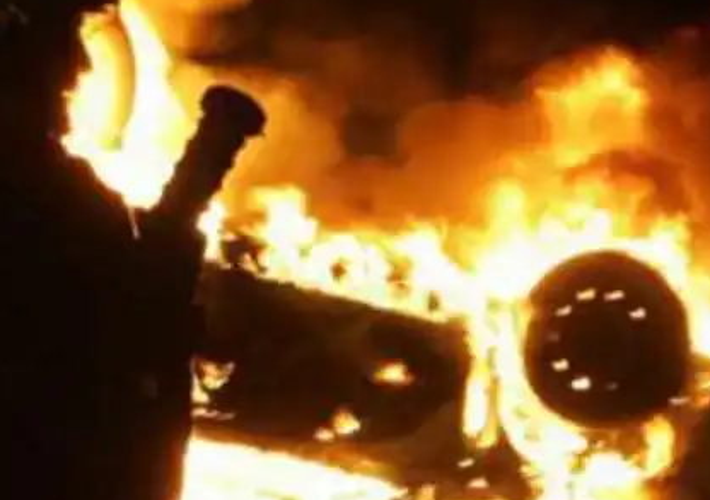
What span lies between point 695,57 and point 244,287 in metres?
4.79

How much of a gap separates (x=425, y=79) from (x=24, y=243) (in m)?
10.4

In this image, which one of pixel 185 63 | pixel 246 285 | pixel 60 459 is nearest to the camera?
pixel 60 459

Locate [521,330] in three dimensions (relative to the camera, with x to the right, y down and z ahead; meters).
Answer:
(0.73, 0.35, 9.61)

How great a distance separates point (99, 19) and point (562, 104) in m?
9.25

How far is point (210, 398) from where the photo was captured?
916cm

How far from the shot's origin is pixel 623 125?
1238cm

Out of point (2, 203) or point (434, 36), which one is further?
point (434, 36)

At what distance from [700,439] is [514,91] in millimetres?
3790

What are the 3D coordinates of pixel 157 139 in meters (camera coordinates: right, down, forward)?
(-0.98, -0.55, 10.81)

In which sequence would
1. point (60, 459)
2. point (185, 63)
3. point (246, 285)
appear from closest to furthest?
point (60, 459) < point (246, 285) < point (185, 63)

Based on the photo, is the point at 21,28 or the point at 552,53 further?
the point at 552,53

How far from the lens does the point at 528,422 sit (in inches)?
375

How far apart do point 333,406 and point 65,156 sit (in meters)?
6.25

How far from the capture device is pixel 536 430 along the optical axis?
953 centimetres

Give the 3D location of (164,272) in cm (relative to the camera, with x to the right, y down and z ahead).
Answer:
(-27, 3, 311)

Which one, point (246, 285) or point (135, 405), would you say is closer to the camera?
point (135, 405)

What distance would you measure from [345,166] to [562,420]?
3559mm

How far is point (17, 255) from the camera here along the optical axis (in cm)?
298

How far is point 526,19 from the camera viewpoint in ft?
44.3

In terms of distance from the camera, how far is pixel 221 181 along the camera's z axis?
3298mm

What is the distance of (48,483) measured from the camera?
2983mm

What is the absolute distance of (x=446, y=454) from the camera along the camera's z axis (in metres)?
9.39
